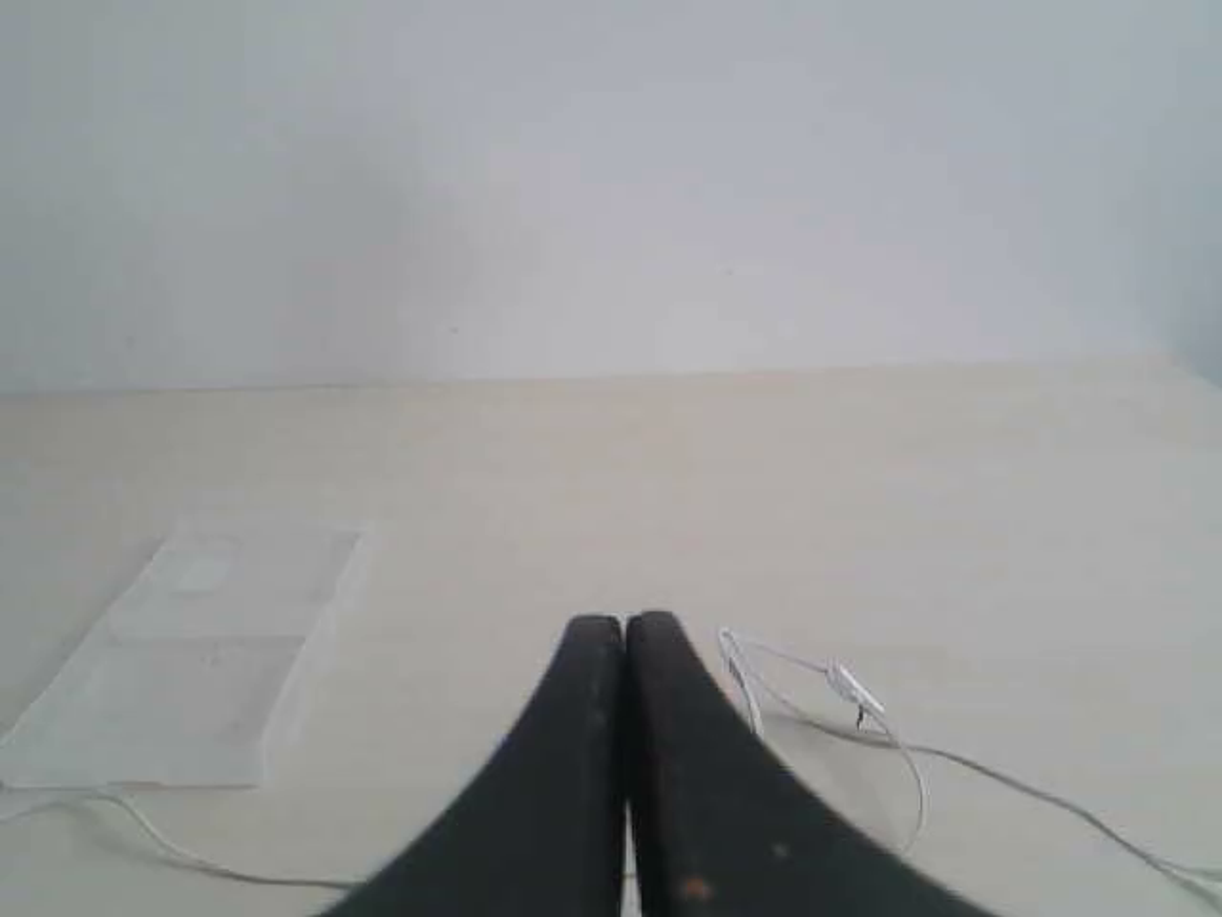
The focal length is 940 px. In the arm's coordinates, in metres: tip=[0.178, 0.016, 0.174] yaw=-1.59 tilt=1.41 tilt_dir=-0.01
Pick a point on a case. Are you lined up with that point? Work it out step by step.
Case: pixel (193, 652)
Spot straight below the gripper: below the image
Error right in the image ≈ -0.197 m
Error up in the image ≈ 0.247 m
Image right, in the arm's axes = (cos(yaw), sin(yaw)) = (cos(-1.59), sin(-1.59)) = (-0.019, -1.000)
Image up, in the arm's axes = (-sin(yaw), cos(yaw)) = (1.000, -0.019)
Move = error right * image right + error up * image up = -0.197 * (-0.019, -1.000) + 0.247 * (1.000, -0.019) = (0.251, 0.192) m
Goal = tip + move = (0.178, 0.016) + (0.251, 0.192) = (0.429, 0.208) m
Length of the move = sqrt(0.251^2 + 0.192^2) = 0.316 m
Lined up (within 0.02 m)? 0.316 >= 0.02, so no
